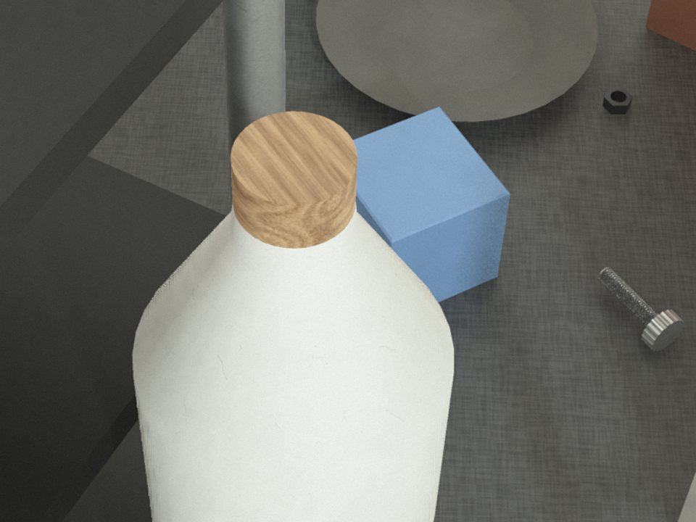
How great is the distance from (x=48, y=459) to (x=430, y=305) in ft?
0.487

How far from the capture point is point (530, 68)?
84.1 centimetres

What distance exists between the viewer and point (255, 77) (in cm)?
50.6

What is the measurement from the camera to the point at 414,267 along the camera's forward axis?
71.8cm

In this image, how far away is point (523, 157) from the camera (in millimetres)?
810

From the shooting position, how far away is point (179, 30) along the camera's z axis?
0.456 metres

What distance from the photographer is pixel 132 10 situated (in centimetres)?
44.9

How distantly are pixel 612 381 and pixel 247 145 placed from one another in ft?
1.237

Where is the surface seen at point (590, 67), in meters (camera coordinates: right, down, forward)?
(0.127, -0.102, 0.852)

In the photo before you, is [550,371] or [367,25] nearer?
[550,371]

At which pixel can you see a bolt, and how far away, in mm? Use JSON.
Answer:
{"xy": [655, 322], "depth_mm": 725}

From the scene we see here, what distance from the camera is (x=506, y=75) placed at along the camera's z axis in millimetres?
841

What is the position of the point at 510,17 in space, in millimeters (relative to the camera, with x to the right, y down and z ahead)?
(87, -130, 869)

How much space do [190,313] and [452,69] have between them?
45.3 cm

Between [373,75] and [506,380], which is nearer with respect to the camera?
[506,380]

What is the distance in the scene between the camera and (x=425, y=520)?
476 mm

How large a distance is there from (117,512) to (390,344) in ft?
0.914

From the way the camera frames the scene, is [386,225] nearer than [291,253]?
No
